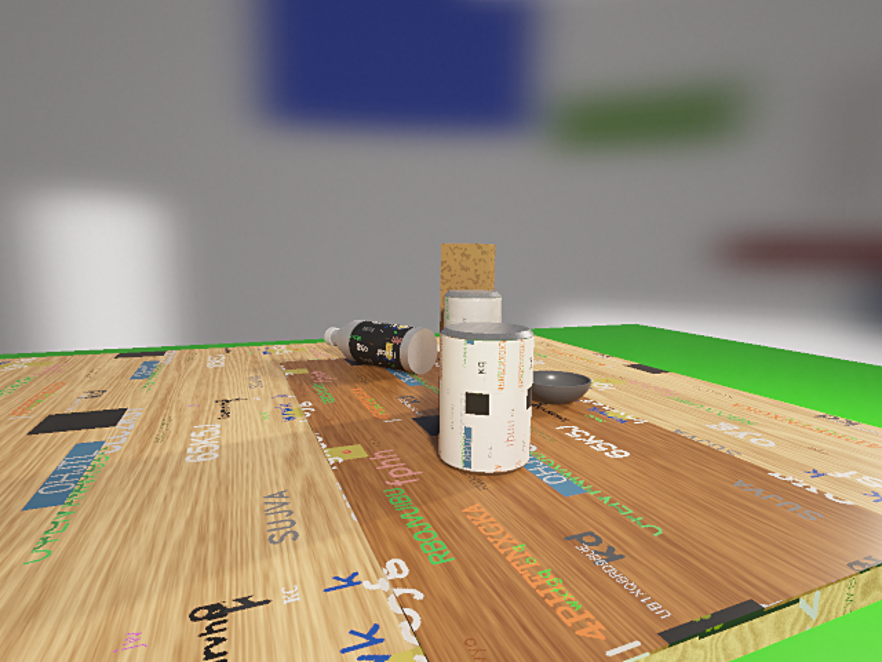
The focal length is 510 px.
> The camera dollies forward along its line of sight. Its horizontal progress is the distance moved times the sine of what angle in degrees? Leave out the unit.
82
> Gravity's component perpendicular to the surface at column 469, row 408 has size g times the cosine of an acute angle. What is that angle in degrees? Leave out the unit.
90
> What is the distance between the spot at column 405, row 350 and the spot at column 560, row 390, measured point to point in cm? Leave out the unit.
22.8
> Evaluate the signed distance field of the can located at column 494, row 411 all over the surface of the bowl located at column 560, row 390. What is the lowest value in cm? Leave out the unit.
12.7
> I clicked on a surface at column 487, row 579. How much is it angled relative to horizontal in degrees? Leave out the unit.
0
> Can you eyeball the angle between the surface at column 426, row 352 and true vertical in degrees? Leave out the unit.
0
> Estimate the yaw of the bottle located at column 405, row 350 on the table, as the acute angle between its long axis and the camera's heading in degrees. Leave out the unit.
51
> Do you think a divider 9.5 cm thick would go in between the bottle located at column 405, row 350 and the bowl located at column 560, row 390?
yes
